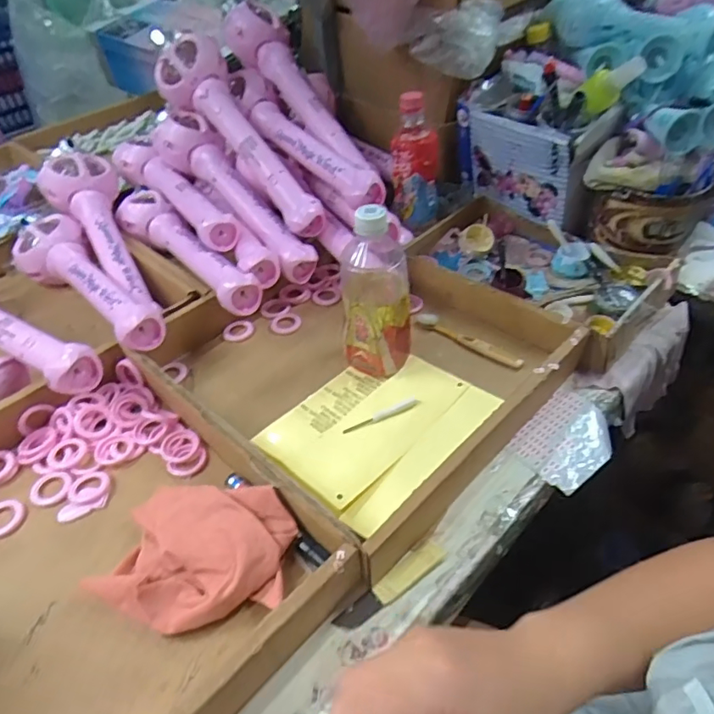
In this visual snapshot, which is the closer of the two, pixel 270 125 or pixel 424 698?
pixel 424 698

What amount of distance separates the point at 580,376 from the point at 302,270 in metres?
0.345

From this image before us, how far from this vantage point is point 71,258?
0.690 meters

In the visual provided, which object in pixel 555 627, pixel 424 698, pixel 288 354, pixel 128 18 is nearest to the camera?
pixel 424 698

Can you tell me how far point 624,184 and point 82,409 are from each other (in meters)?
0.667

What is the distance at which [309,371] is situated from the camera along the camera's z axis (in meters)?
0.626

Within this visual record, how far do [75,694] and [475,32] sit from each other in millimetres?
785

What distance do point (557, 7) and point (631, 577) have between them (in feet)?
2.503

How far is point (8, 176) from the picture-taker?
0.955 metres

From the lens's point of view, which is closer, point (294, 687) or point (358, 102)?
point (294, 687)

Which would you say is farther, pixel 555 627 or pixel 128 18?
pixel 128 18

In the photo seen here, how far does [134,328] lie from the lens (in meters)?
0.564

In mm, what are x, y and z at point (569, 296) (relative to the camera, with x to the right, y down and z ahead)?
(264, -75, 672)

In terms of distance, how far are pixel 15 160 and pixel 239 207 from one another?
0.563 meters

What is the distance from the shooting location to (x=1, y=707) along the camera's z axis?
380mm

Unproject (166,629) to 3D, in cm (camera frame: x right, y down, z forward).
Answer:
(-14.1, 20.3, 40.2)

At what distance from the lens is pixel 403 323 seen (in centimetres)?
56.4

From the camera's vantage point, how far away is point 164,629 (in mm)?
402

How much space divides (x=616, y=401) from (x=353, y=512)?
0.305 metres

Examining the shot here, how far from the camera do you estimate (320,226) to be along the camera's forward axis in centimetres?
69.0

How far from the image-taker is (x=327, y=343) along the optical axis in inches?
25.67

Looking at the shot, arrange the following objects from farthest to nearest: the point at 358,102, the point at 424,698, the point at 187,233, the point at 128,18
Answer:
the point at 128,18 → the point at 358,102 → the point at 187,233 → the point at 424,698

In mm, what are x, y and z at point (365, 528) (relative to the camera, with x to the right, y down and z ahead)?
(7, 149, 468)
